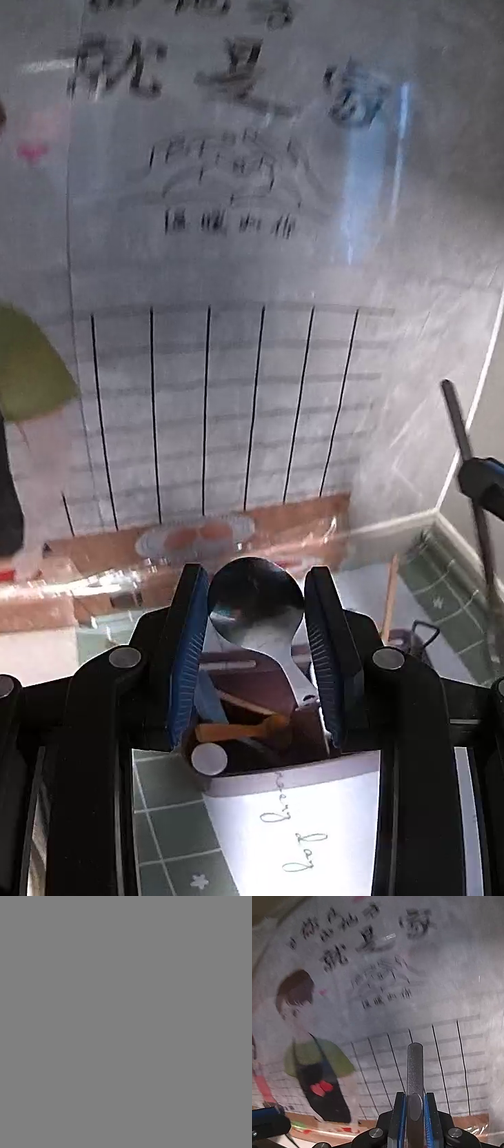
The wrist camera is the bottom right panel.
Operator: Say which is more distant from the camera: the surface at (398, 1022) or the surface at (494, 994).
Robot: the surface at (398, 1022)
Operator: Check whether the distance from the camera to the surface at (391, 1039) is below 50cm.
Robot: yes
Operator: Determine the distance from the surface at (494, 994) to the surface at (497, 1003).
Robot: 1.6cm
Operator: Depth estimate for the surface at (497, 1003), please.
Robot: 23.4cm
